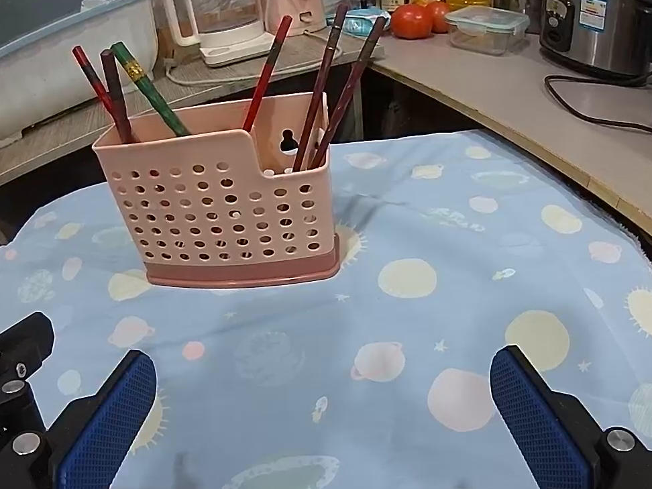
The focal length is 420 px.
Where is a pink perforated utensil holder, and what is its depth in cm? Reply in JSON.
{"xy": [211, 207], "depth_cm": 31.5}
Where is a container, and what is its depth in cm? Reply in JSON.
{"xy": [479, 28], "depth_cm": 67.6}
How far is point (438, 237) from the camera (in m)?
0.386
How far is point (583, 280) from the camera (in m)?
0.323
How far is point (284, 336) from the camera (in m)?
0.319
